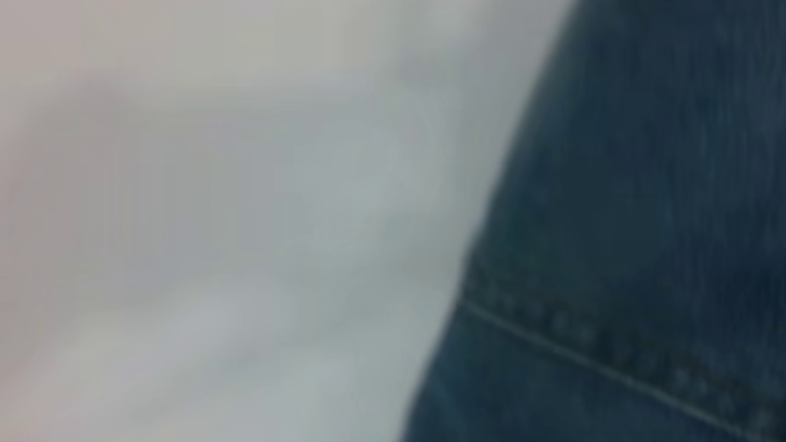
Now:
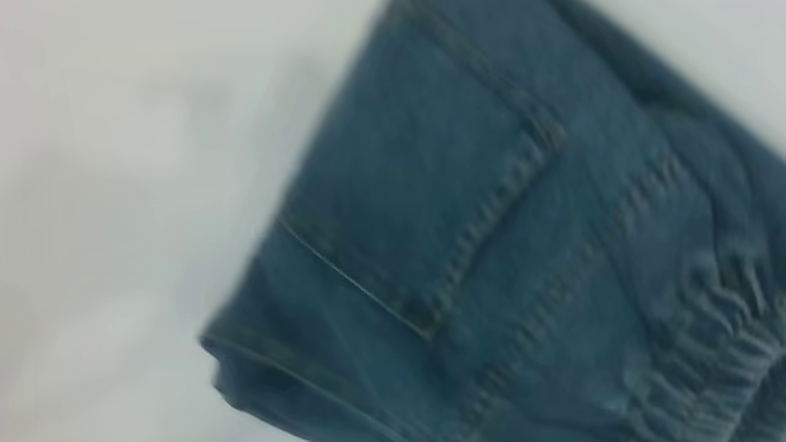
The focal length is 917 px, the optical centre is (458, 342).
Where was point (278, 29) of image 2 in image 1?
[373, 3]
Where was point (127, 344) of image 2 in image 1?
out of view
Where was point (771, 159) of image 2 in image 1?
out of view
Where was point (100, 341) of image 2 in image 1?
out of view
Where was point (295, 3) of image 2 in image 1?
out of view
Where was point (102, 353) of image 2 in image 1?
out of view
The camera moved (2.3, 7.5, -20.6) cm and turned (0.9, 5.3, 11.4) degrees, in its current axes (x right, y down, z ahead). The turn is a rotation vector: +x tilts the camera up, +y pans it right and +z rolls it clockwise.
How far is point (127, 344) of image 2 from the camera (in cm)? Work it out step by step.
Match in image 1: out of view, so can't triangulate
Depth by eye ≈ 50.7 cm
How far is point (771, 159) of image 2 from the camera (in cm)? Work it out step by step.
Match in image 1: out of view, so can't triangulate
Depth by eye ≈ 41.1 cm
